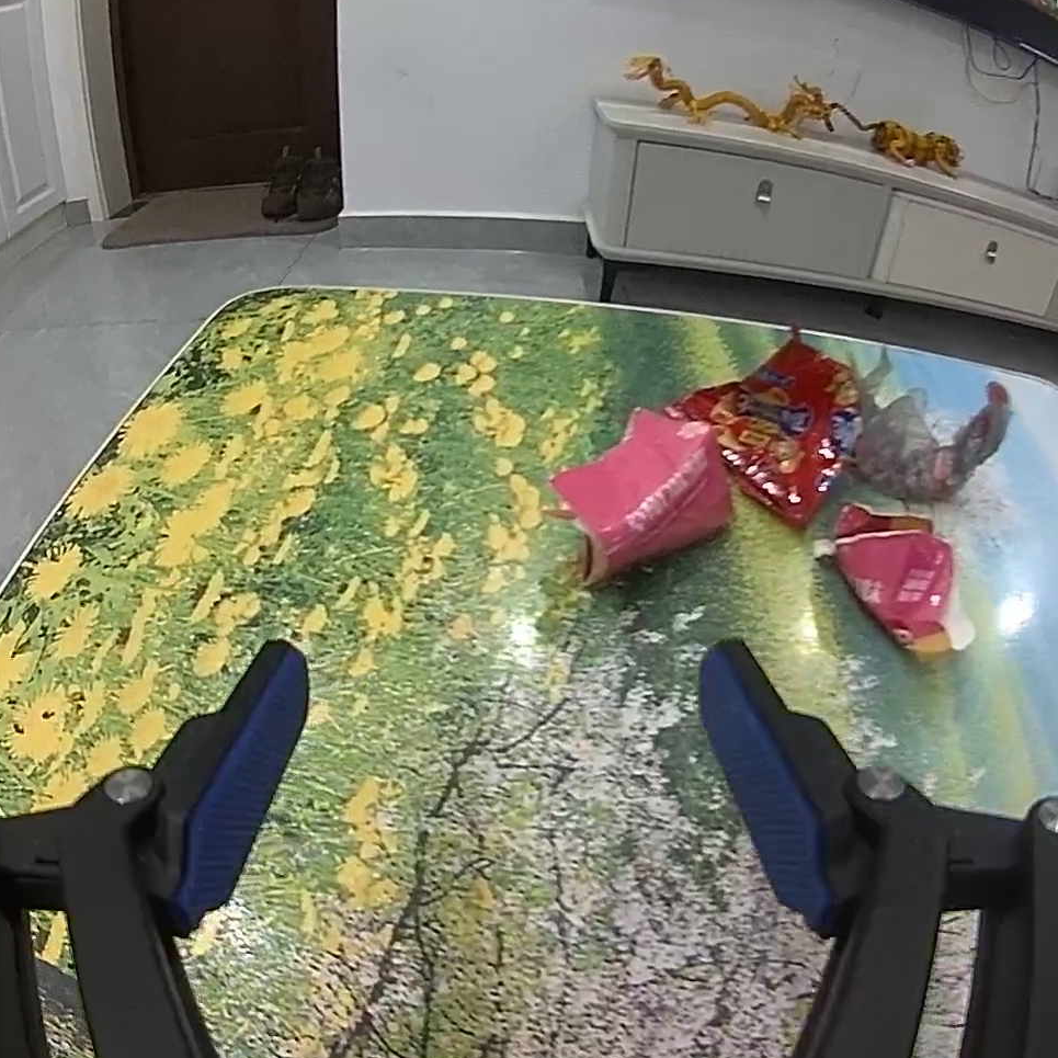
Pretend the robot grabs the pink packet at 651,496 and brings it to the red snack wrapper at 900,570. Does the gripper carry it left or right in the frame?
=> right
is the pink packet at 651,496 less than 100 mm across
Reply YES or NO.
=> YES
